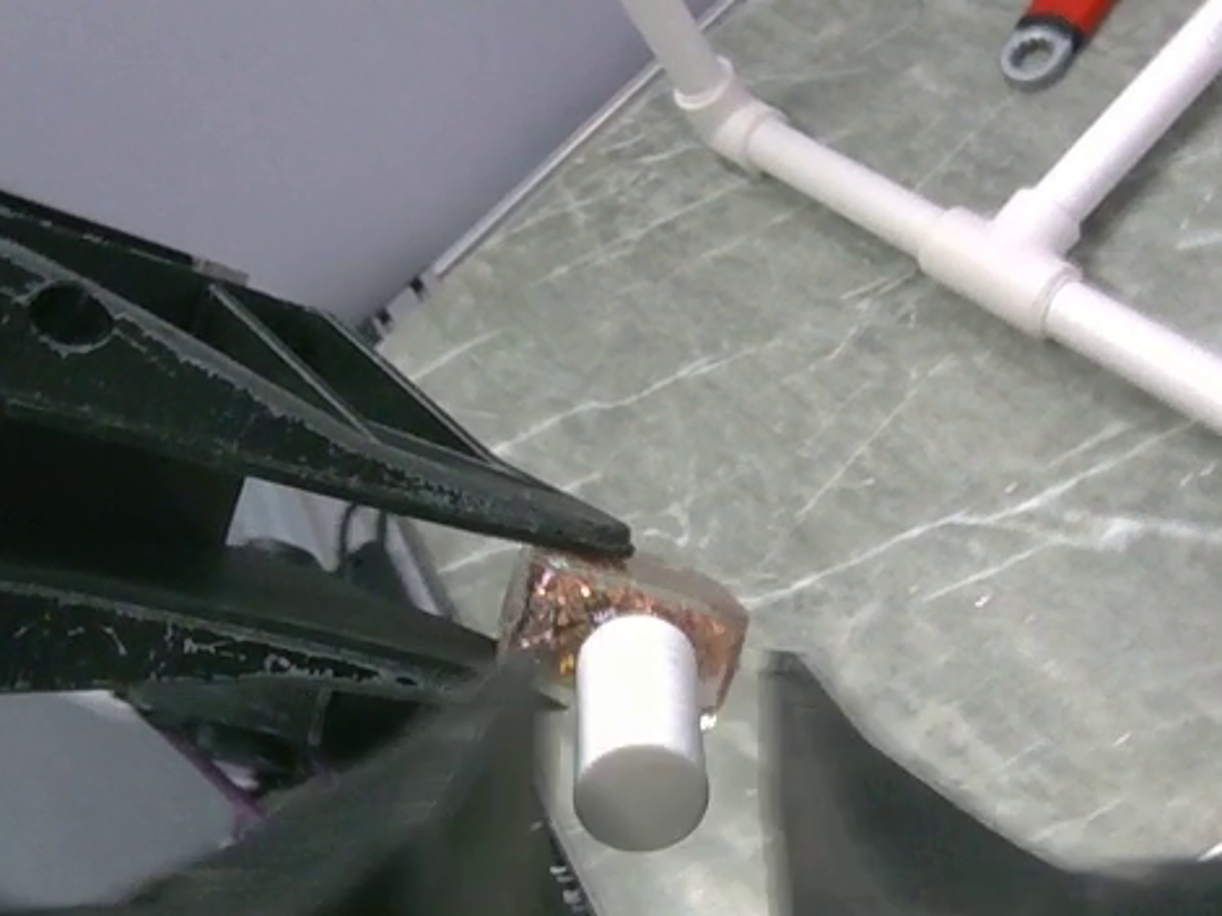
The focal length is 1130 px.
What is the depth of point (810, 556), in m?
0.498
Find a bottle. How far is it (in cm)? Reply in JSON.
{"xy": [631, 626], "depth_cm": 15.0}
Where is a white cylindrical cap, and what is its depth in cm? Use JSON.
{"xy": [639, 735], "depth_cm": 13.2}
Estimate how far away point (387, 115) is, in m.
0.661
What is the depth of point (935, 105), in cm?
56.3
